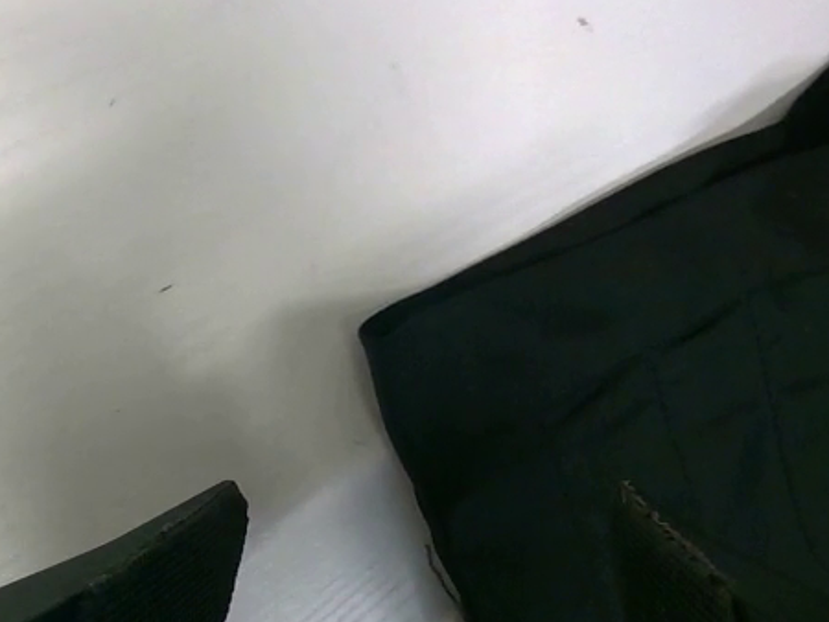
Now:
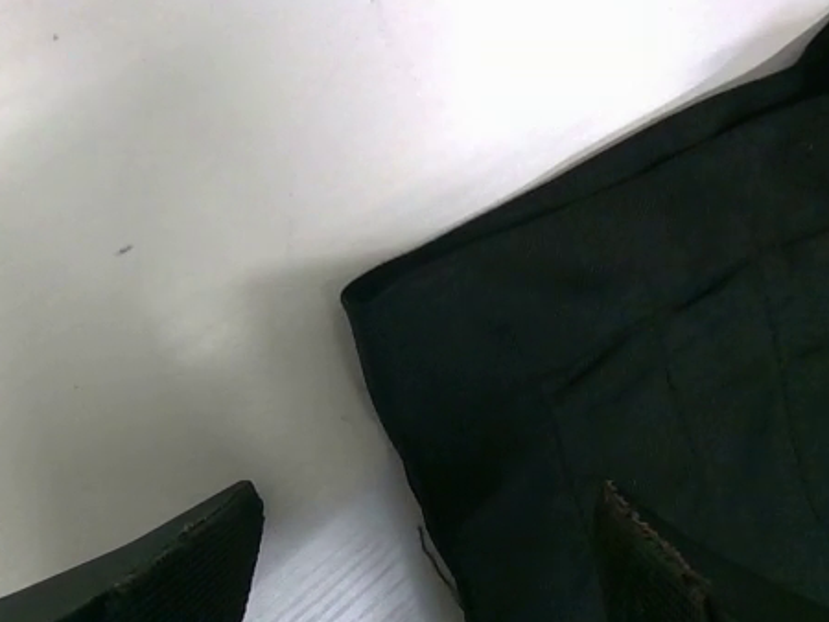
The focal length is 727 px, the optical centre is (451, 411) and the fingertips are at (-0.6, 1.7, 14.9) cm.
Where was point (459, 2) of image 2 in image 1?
[471, 67]
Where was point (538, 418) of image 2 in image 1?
[540, 445]
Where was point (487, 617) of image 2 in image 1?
out of view
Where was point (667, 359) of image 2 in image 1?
[662, 392]
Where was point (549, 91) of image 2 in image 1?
[551, 145]
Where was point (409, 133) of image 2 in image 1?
[423, 184]
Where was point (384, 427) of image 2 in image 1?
[397, 454]
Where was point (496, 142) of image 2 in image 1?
[501, 192]
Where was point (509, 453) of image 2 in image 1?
[512, 477]
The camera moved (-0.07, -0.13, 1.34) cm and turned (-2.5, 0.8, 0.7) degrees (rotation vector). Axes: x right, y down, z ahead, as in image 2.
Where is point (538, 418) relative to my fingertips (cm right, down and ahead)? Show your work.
Same point in image 1: (540, 445)
Lens distortion: small
With the camera's turn undone = (540, 445) rotated by (2.5, -0.8, -0.7) degrees = (530, 412)
Parallax in x = 530 - 538 = -8 px, too small to triangulate
Depth by eye ≈ 18.1 cm
Right of the camera = (x - centre x) * depth / focal length = (538 - 451) * 18.1 / 727 = 2.2 cm
Down from the camera = (y - centre y) * depth / focal length = (418 - 411) * 18.1 / 727 = 0.2 cm
Offset = (right, down, depth) - fingertips = (2.2, 0.2, 18.1) - (-0.6, 1.7, 14.9) = (2.8, -1.5, 3.2) cm
Would the fingertips close on that exact spot? no
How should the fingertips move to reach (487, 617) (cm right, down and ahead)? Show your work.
Same point in image 1: out of view, so can't triangulate
Depth by eye ≈ 18.2 cm
Right of the camera = (x - centre x) * depth / focal length = (487 - 451) * 18.2 / 727 = 0.9 cm
Down from the camera = (y - centre y) * depth / focal length = (617 - 411) * 18.2 / 727 = 5.2 cm
Offset = (right, down, depth) - fingertips = (0.9, 5.2, 18.2) - (-0.6, 1.7, 14.9) = (1.5, 3.5, 3.3) cm
Would the fingertips close on that exact spot? no
